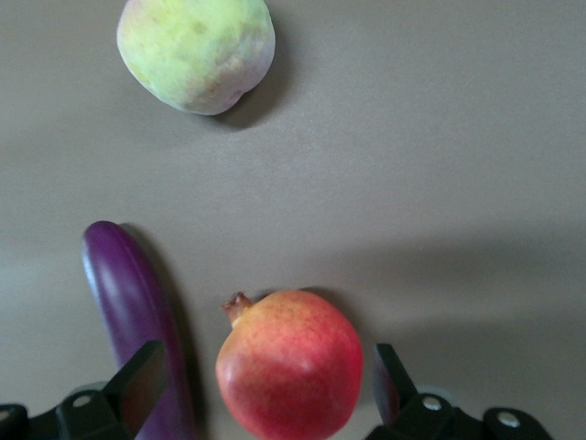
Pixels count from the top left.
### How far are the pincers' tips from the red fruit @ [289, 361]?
About 1.0 cm.

